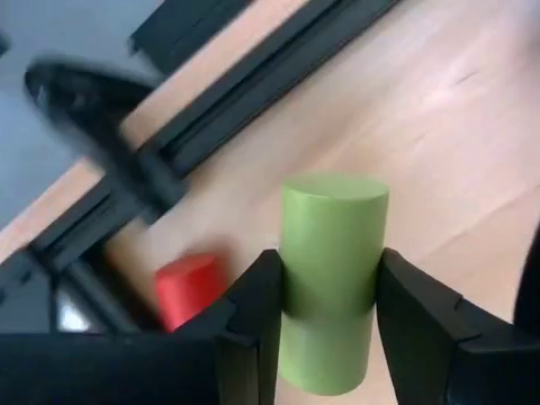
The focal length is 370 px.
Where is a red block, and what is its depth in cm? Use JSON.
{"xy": [189, 289], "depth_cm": 16.0}
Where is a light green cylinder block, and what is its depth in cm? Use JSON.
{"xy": [332, 243], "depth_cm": 8.7}
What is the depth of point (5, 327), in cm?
17.7
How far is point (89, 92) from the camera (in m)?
0.152
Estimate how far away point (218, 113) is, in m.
0.151
